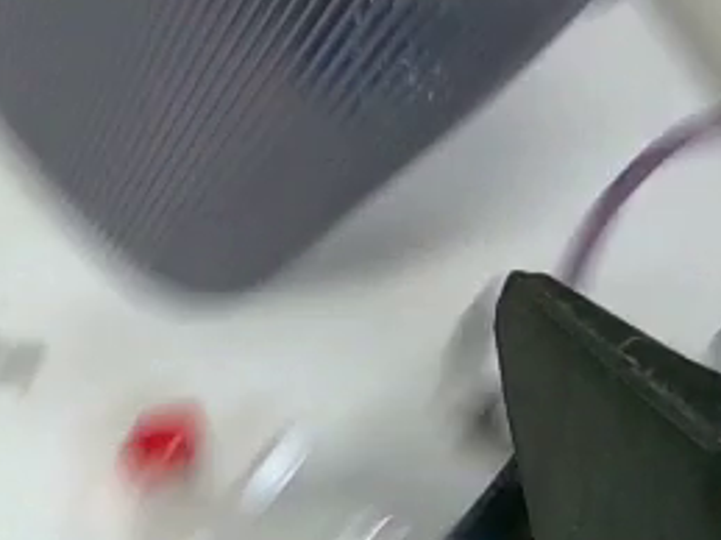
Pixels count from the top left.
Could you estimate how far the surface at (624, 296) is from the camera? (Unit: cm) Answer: 66.3
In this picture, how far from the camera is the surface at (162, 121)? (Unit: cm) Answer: 44.2
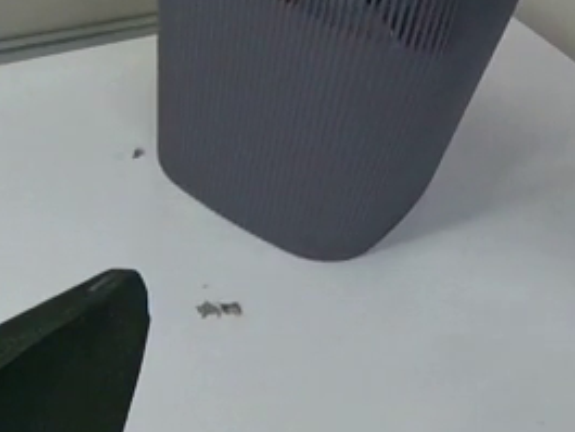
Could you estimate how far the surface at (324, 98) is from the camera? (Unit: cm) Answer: 53.3
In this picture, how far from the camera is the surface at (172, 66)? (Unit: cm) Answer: 60.2
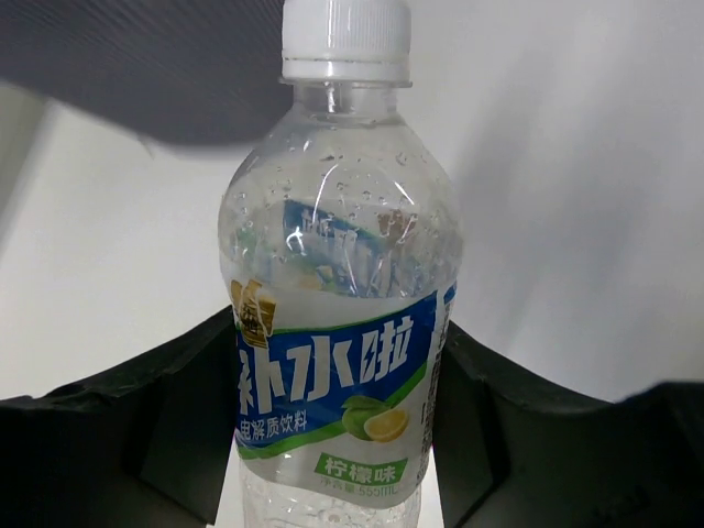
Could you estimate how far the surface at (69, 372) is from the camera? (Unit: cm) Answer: 45.7
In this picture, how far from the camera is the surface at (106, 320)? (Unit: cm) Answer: 45.2
